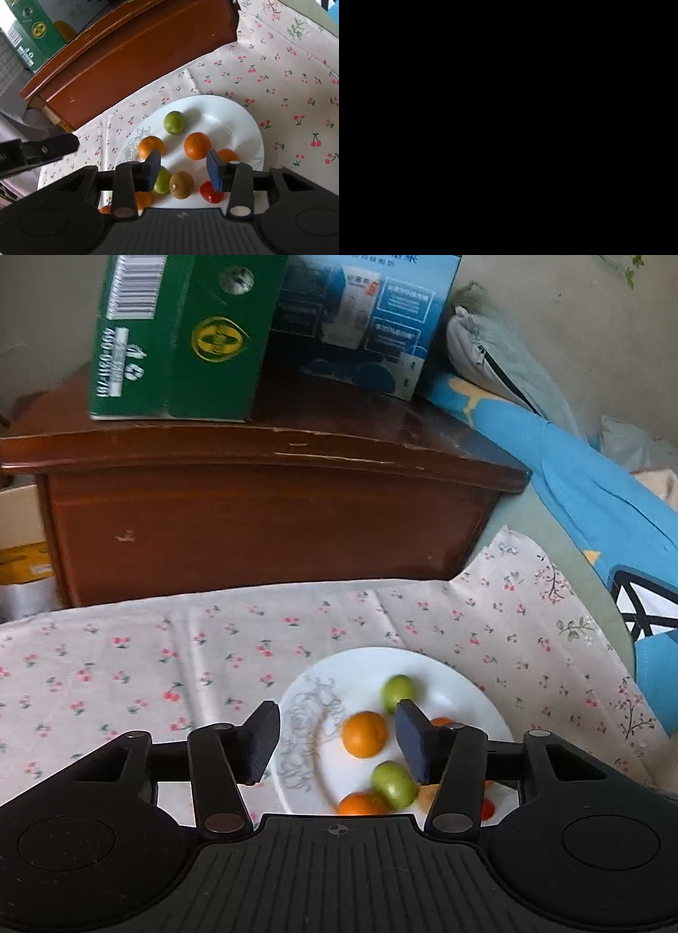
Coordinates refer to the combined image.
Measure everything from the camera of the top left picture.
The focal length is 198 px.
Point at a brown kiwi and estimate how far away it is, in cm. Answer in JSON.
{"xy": [181, 185], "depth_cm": 19.6}
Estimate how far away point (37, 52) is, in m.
0.288
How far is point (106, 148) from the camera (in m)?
0.337
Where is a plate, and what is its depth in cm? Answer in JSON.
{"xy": [240, 120], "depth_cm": 23.6}
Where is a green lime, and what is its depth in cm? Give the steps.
Position in the image: (174, 122)
Endpoints: (171, 134), (177, 111)
Apparent size = √((177 - 171)² + (134 - 111)²) = 24 px
Physical size ≈ 3.3 cm
Distance = focal length × physical size / apparent size = 198 × 3.3 / 24 = 27.2 cm
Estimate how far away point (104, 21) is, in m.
0.284
